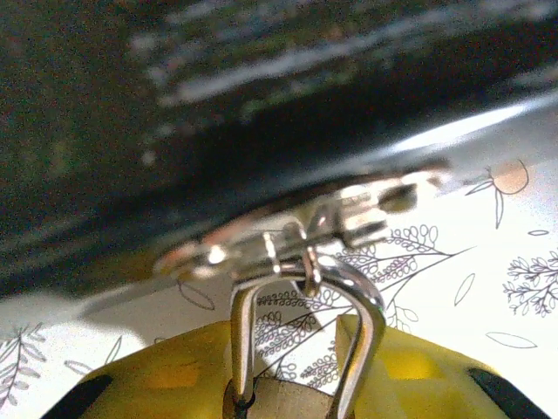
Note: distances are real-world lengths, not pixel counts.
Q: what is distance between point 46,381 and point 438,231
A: 4.9 in
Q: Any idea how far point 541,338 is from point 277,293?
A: 3.0 in
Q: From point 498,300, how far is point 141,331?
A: 4.2 in
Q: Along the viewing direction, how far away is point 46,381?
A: 3.9 in
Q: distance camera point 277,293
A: 4.0 in
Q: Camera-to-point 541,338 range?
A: 3.8 in
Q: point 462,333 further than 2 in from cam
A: yes
